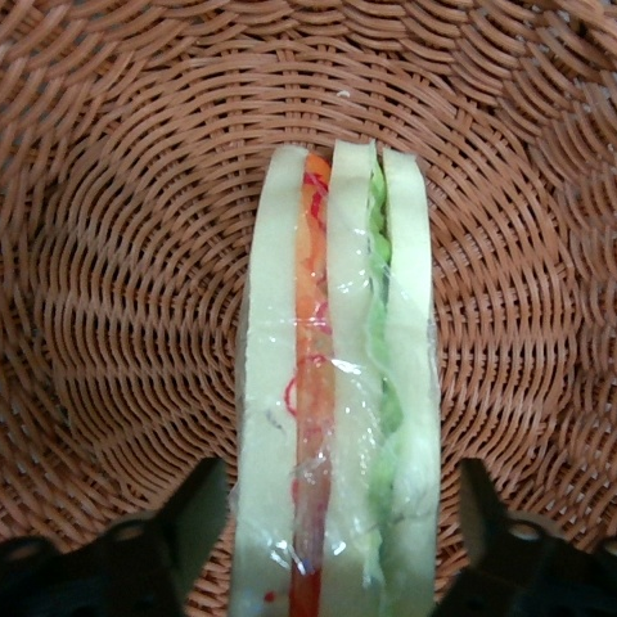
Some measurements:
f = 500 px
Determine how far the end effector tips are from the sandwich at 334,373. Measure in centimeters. 6.0 centimetres
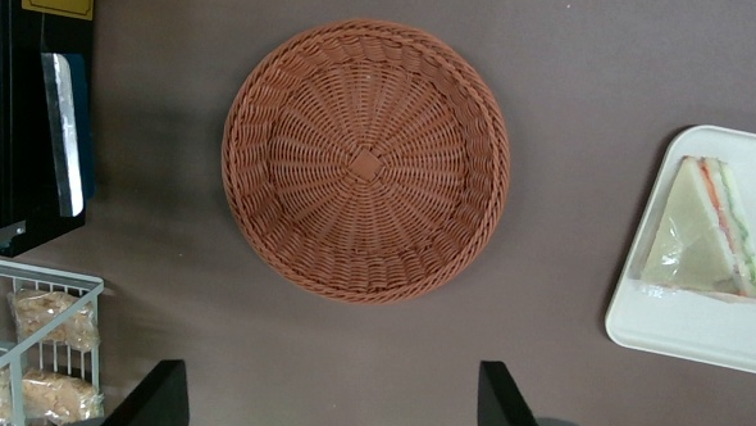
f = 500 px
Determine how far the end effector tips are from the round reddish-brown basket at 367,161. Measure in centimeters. 39.2 centimetres
